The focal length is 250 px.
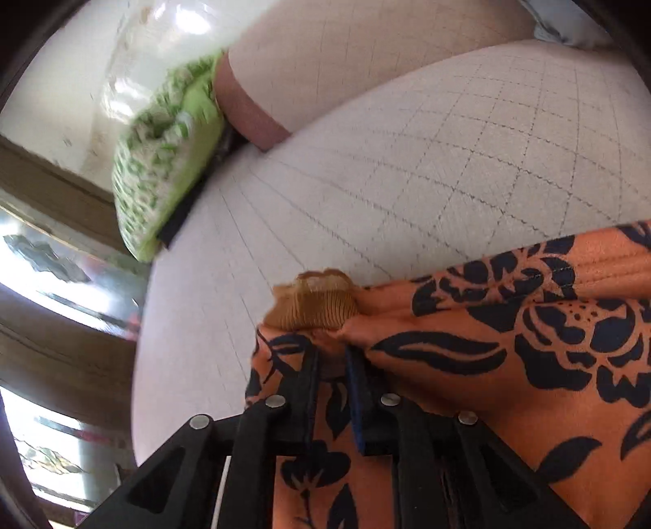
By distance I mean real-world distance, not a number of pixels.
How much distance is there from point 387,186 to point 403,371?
134mm

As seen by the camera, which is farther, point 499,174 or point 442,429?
point 499,174

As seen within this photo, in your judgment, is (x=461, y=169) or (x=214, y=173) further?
(x=214, y=173)

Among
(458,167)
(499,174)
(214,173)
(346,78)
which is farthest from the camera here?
(214,173)

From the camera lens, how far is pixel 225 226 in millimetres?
340

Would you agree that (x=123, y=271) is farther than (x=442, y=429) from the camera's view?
Yes

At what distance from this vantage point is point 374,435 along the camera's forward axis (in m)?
0.063

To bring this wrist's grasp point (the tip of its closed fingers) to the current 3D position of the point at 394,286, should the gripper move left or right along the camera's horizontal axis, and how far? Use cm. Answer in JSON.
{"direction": "right", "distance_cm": 2.9}

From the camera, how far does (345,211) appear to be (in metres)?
0.189

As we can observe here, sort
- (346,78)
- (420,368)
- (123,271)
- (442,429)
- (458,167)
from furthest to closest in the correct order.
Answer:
(123,271), (346,78), (458,167), (420,368), (442,429)

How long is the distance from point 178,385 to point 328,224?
28.5 cm

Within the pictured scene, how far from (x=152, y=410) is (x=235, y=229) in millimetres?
362

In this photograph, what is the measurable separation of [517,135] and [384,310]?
0.150 metres

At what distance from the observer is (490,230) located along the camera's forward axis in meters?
0.111

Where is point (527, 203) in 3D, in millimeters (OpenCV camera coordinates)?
(107, -45, 99)

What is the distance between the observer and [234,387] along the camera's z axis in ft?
0.658

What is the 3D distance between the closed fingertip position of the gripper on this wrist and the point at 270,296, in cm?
10.0

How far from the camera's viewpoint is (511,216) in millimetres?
104

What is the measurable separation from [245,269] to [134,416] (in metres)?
0.594

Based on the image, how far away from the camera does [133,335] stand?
80.5cm

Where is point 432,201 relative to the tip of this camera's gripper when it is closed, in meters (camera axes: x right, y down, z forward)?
(0.063, -0.089, 0.011)

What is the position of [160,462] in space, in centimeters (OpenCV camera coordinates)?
(-4.6, 4.8, 4.4)

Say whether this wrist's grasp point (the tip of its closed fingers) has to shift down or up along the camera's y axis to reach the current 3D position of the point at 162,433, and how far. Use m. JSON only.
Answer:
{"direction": "down", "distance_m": 0.193}

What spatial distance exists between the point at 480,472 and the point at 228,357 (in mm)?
226

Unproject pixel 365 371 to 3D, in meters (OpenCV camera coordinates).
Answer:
(0.013, 0.032, 0.089)

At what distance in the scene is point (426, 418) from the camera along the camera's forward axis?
64 millimetres

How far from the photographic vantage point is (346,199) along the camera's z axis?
19.2 centimetres
